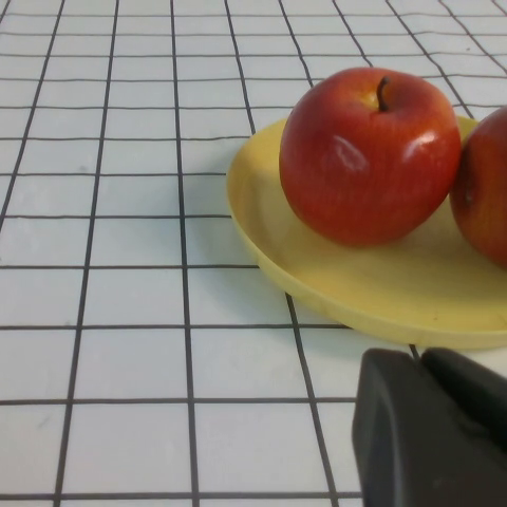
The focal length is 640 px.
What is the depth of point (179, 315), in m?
0.29
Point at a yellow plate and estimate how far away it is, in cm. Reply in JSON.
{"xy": [424, 290], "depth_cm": 29.4}
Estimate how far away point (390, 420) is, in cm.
8.8
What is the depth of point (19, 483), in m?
0.23
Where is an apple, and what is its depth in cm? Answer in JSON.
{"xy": [372, 145], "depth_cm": 26.6}
